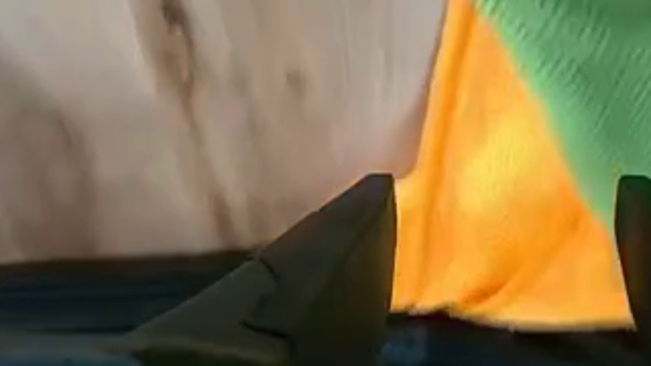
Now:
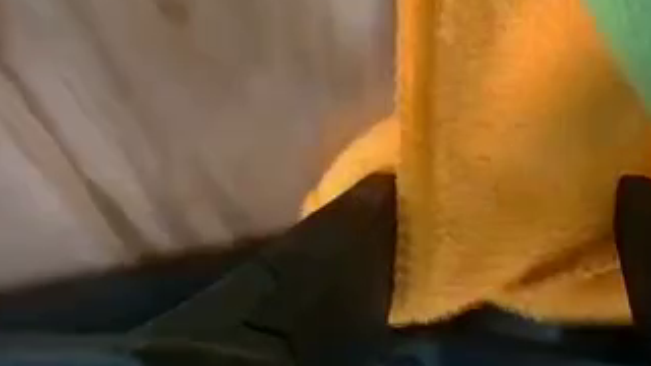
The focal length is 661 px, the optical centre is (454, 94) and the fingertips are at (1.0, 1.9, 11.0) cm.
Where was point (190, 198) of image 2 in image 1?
[273, 209]
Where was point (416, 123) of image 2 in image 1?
[430, 180]
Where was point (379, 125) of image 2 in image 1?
[408, 177]
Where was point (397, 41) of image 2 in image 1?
[425, 125]
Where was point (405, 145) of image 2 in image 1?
[421, 194]
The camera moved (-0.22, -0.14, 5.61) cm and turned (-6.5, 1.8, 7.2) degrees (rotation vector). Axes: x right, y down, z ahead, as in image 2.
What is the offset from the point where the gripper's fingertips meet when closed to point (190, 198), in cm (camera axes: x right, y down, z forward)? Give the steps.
Match in image 1: (273, 209)
Lens distortion: small
Without the rotation = (273, 209) rotated by (6.5, -1.8, -7.2) degrees = (265, 157)
Shift in x = 265 - 190 = 75 px
Pixels from centre = 265 - 454 = -189 px
Depth = (focal length * move right - pixels from centre * move ahead) / shift = (661 * (-0.22) - (-189) * 5.61) / 75 = (-145.42 - (-1060.29)) / 75 = 914.87 / 75 = 12.2 cm
Right of the camera = (x - centre x) * depth / focal length = (190 - 454) * 12.2 / 661 = -4.9 cm
Down from the camera = (y - centre y) * depth / focal length = (198 - 94) * 12.2 / 661 = 1.9 cm
Offset = (right, down, depth) - fingertips = (-4.9, 1.9, 12.2) - (1.0, 1.9, 11.0) = (-5.9, 0.0, 1.2) cm
Between the fingers? no
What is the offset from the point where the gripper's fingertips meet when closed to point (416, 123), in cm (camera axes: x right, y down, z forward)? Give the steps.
Match in image 1: (430, 180)
Lens distortion: small, but there's too little parallax to triangulate reliably
Depth by eye ≈ 10.2 cm
Right of the camera = (x - centre x) * depth / focal length = (416 - 454) * 10.2 / 661 = -0.6 cm
Down from the camera = (y - centre y) * depth / focal length = (123 - 94) * 10.2 / 661 = 0.4 cm
Offset = (right, down, depth) - fingertips = (-0.6, 0.4, 10.2) - (1.0, 1.9, 11.0) = (-1.6, -1.5, -0.8) cm
Between the fingers? maybe
